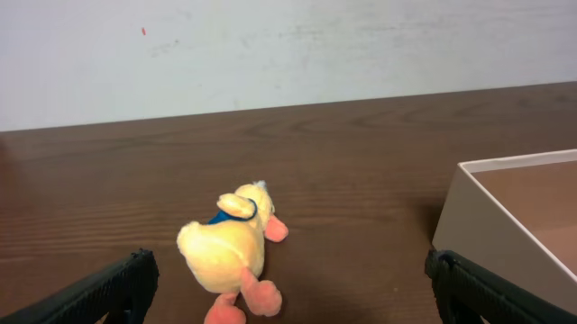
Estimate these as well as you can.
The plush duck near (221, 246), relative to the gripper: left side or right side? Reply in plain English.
To grasp the plush duck near (221, 246), the jaws have to slide left.

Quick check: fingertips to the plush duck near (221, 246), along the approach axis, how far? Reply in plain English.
The approach depth from the fingertips to the plush duck near (221, 246) is about 12 centimeters.

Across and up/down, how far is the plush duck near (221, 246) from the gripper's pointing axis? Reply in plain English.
In the gripper frame, pointing the fingers straight at the plush duck near (221, 246) calls for a shift of 6 centimeters left and 10 centimeters down.

